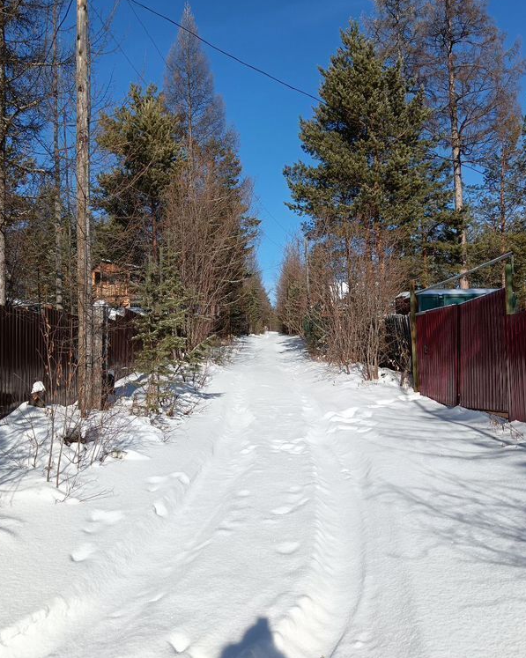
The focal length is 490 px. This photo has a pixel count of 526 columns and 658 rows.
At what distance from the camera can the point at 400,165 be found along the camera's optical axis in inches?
663

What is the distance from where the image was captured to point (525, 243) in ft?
73.4

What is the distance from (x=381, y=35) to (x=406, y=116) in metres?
6.97

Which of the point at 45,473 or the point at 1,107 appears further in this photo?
the point at 1,107

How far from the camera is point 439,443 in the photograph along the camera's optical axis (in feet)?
19.7

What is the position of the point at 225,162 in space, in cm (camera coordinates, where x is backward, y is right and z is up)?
(-2537, -195, 877)

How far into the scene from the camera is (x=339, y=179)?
17.8 metres

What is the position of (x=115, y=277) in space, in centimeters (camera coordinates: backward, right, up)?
(-1176, -355, 124)

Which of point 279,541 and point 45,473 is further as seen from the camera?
point 45,473

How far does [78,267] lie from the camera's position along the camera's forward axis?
706 cm

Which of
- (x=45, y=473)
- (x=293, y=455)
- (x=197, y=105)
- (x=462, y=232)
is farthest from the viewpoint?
(x=197, y=105)

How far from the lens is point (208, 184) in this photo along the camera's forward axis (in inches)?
675

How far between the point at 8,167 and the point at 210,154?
12.6m

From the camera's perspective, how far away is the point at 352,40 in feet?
57.3

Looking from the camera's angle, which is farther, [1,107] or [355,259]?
[355,259]

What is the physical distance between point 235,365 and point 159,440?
1265 cm

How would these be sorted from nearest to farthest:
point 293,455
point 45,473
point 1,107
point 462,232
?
point 45,473, point 293,455, point 1,107, point 462,232

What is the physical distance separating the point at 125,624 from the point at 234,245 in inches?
630

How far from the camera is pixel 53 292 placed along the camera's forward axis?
14.6 metres

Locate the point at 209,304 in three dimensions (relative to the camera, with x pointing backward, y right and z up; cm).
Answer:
(-1613, -177, 83)

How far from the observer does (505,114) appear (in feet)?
65.2

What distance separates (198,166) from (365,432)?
13.8m

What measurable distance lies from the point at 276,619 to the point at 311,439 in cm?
453
